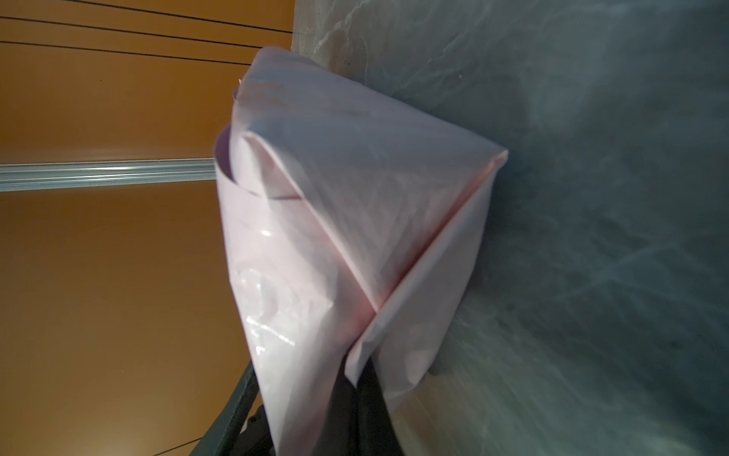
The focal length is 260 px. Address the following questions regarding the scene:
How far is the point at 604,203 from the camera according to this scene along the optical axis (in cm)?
6.8

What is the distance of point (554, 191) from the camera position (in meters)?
0.08

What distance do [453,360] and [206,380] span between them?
691 millimetres

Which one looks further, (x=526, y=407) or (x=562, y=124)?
(x=526, y=407)

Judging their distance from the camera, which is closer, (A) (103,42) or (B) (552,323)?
(B) (552,323)

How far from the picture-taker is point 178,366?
0.60 m

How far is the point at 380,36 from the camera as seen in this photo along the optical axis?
0.16 metres

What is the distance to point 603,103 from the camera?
0.216 feet

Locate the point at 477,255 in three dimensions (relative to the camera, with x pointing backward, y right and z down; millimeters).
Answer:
(-108, 51, 14)

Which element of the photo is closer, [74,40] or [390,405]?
[390,405]

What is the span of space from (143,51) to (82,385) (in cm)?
63.8

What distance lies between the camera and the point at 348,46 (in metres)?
0.21

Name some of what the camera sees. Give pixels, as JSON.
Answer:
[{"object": "paper", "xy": [335, 198]}]

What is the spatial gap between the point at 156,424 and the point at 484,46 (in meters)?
0.83

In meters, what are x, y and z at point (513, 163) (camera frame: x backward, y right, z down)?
(-0.090, 0.055, -0.019)

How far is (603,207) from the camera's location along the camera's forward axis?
0.223 ft

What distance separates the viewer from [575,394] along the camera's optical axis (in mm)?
79

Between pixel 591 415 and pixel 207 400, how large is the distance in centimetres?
75.4
